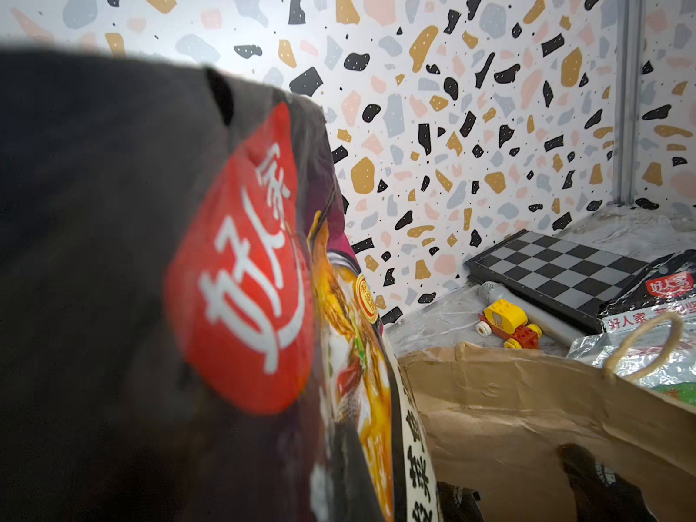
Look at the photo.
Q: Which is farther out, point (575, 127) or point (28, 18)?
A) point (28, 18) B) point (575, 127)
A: B
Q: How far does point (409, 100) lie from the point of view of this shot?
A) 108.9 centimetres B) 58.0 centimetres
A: B
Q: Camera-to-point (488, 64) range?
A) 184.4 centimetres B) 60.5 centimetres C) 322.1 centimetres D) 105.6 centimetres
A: B
